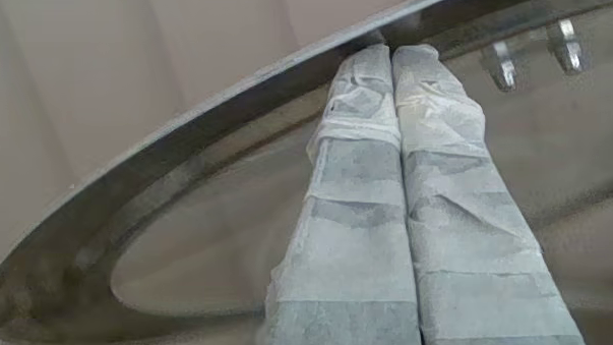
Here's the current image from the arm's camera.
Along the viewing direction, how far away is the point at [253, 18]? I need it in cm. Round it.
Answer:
~38 centimetres
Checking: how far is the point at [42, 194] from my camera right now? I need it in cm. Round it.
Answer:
~40 centimetres
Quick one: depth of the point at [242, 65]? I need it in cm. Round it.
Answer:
~39 centimetres
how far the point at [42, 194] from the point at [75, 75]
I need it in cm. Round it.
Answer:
~8 centimetres
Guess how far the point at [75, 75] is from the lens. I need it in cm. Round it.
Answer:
~37 centimetres
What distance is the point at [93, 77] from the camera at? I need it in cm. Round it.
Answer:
~37 centimetres
